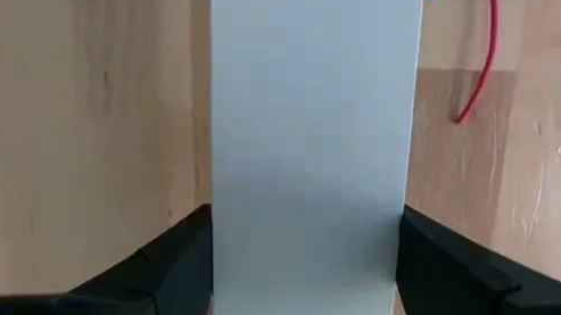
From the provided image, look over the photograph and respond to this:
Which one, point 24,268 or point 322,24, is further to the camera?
point 24,268

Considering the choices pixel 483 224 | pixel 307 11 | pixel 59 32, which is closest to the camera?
pixel 307 11

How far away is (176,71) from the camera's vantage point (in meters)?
0.137

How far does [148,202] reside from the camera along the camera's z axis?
0.146 metres

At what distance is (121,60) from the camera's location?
134 millimetres

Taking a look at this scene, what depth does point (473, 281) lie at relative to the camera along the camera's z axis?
0.067m

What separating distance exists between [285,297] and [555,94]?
142 mm

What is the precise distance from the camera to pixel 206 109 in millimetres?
141

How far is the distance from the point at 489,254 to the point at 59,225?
0.148m

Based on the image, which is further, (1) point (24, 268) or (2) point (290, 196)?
(1) point (24, 268)

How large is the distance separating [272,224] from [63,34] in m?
0.107

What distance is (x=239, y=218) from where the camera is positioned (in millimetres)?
87

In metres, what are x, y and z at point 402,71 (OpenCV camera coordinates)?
(0.027, -0.019, 0.083)

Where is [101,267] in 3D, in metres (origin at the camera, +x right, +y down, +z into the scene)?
(-0.074, 0.046, 0.149)

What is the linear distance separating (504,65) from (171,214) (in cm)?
14.6

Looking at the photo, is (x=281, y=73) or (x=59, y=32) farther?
(x=59, y=32)

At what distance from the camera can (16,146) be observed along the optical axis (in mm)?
136

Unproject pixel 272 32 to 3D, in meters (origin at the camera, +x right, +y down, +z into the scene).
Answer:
(-0.002, -0.027, 0.081)

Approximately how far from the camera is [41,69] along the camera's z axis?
132 millimetres

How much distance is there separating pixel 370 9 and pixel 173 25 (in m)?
0.081

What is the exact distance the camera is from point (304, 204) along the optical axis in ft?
0.285

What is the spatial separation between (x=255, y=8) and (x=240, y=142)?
3.0 centimetres

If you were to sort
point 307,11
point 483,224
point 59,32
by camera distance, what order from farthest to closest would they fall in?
1. point 483,224
2. point 59,32
3. point 307,11
